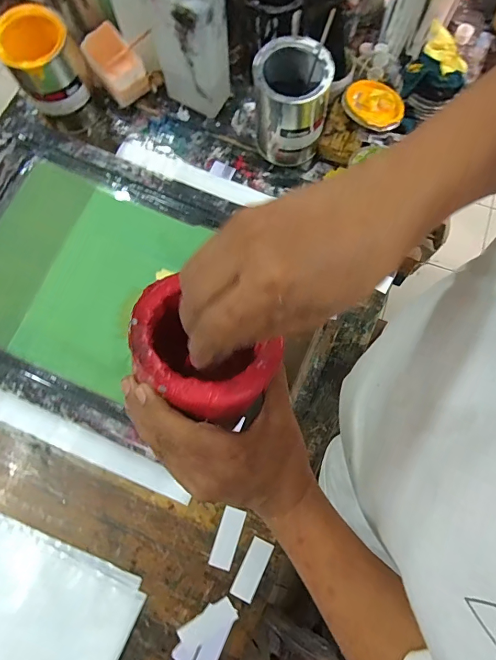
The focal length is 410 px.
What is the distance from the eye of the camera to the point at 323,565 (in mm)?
313

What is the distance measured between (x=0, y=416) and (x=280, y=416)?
504 mm

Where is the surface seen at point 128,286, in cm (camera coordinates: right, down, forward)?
(-19.0, -6.9, 66.2)

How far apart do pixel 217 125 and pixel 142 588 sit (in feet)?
2.418

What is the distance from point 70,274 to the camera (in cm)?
63.9

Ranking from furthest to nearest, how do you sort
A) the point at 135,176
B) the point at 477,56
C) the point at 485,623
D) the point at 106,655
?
the point at 477,56 → the point at 135,176 → the point at 106,655 → the point at 485,623

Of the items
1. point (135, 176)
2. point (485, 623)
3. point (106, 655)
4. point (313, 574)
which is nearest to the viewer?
point (485, 623)

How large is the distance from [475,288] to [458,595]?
0.191m

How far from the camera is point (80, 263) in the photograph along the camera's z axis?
25.30 inches

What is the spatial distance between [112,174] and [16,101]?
260 mm

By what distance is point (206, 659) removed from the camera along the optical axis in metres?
0.535

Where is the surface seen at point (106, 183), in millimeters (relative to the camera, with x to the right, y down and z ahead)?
(-241, -251, 711)

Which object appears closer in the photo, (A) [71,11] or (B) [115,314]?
(B) [115,314]

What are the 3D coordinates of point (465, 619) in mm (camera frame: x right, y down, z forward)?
(102, 135, 185)

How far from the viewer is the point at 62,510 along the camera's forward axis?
589mm

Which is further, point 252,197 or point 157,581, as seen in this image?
point 252,197

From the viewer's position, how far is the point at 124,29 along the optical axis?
0.672m

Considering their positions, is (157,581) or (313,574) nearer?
(313,574)

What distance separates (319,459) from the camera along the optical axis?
591mm

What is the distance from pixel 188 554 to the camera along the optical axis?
56.8cm

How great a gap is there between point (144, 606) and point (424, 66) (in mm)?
910

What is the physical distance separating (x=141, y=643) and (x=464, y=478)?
1.769 ft

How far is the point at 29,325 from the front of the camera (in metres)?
0.622
